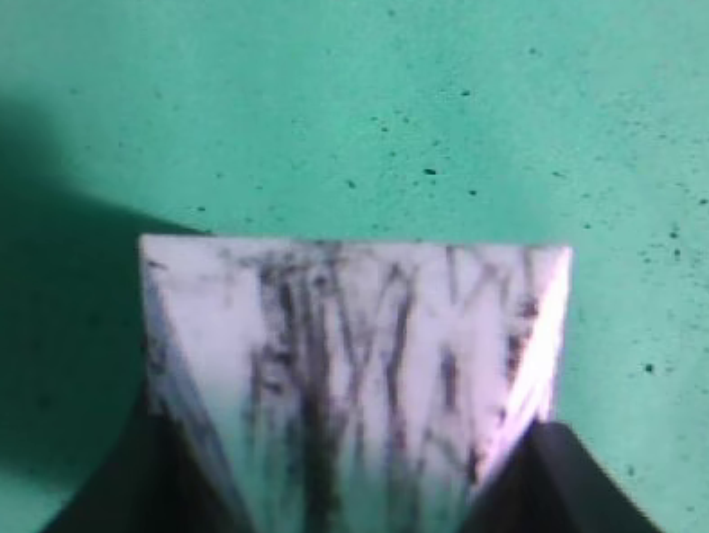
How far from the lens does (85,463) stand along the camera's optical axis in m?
0.21

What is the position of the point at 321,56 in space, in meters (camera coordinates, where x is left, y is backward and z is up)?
(0.008, -0.212, 0.051)

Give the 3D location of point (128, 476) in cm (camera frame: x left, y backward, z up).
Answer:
(2.5, -9.9, -2.3)

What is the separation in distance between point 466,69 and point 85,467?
5.16 inches

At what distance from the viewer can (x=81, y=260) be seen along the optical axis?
8.23 inches

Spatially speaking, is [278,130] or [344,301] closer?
[344,301]

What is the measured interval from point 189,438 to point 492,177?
0.13 meters

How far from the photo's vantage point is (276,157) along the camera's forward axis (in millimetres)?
212

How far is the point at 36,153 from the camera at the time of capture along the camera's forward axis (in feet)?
0.68

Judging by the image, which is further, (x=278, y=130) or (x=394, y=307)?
(x=278, y=130)

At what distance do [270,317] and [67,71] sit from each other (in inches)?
4.95

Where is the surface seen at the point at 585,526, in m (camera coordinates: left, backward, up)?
(-0.023, -0.091, -0.026)

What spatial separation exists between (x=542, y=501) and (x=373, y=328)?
28 mm

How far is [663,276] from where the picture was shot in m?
0.22

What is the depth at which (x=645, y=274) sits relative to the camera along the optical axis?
0.22 meters

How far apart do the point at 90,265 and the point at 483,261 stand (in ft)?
0.41

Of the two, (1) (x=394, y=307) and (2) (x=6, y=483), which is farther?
(2) (x=6, y=483)

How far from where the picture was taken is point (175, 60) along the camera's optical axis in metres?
0.21

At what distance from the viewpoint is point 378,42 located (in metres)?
0.21

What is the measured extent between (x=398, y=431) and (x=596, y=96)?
137 mm

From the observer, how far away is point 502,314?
11.2 cm
